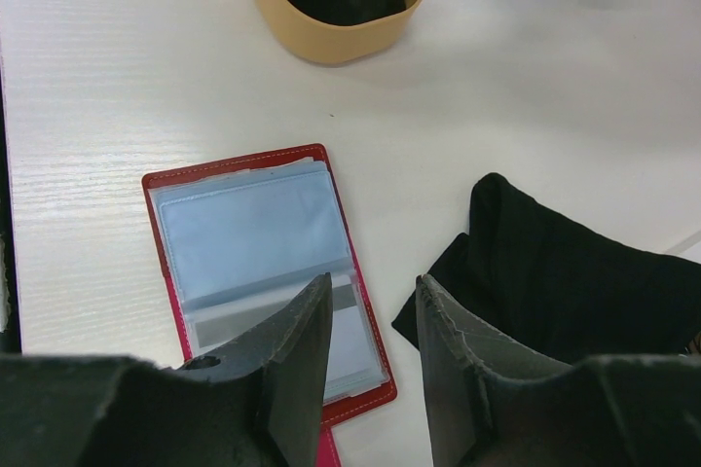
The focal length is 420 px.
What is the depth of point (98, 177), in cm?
22.2
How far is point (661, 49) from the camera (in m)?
0.388
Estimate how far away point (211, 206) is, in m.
0.226
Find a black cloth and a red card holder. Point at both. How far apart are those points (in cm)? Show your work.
Black cloth: at (584, 296), depth ~ 26.2 cm
Red card holder: at (347, 408), depth ~ 22.8 cm
Offset across the image ~ 15.6 cm
Depth offset = 26.2 - 22.8 = 3.4 cm
Distance = sqrt(offset across the image**2 + depth offset**2) = sqrt(15.6**2 + 3.4**2) = 16.0 cm
